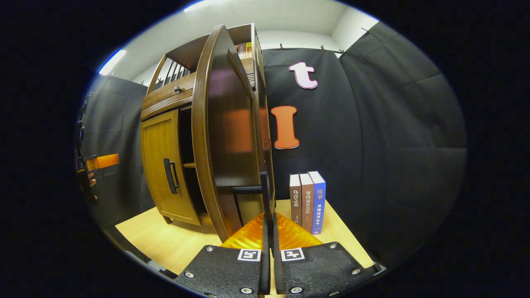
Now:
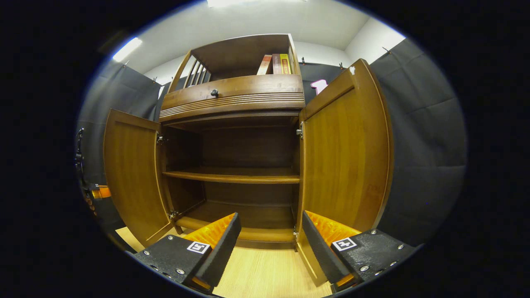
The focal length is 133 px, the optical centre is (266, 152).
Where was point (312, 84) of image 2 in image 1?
[290, 67]
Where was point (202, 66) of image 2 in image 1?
[179, 65]
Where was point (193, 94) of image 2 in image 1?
[165, 92]
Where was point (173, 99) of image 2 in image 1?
[150, 99]
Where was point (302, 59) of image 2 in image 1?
[280, 46]
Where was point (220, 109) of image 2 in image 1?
[182, 102]
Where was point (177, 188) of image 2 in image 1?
hidden
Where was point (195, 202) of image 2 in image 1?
hidden
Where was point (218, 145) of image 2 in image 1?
hidden
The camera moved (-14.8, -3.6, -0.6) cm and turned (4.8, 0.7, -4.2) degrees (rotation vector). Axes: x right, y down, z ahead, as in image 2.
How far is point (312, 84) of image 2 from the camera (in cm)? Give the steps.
Same point in image 1: (290, 67)
Lens distortion: too large to triangulate
Estimated depth ~ 93.8 cm
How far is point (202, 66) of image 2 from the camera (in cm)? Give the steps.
Same point in image 1: (179, 65)
Lens distortion: too large to triangulate
Estimated depth ~ 71.2 cm
